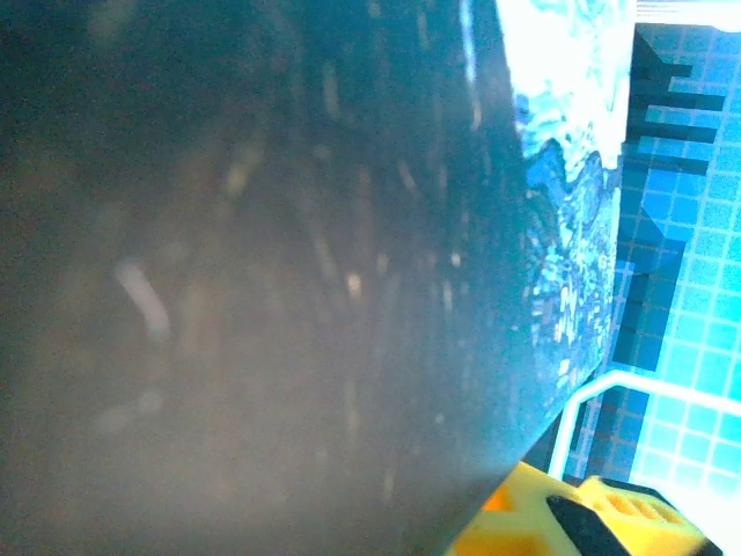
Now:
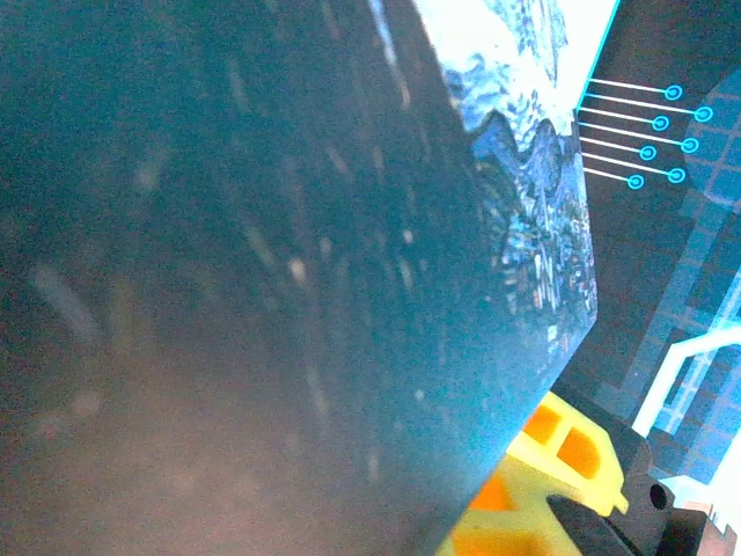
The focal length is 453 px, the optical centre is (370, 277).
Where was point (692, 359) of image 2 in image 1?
[586, 404]
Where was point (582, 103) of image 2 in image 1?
hidden
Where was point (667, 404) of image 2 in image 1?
[572, 450]
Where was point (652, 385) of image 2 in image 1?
[557, 433]
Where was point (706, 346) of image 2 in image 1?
[595, 391]
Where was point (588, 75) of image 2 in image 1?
hidden
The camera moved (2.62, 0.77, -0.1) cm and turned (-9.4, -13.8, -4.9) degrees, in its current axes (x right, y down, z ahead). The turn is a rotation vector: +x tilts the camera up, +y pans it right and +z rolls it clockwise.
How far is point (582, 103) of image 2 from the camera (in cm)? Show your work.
In image 1: hidden, so can't triangulate
Estimated depth ≈ 59.7 cm
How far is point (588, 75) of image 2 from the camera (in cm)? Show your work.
In image 1: hidden, so can't triangulate
Estimated depth ≈ 55.2 cm
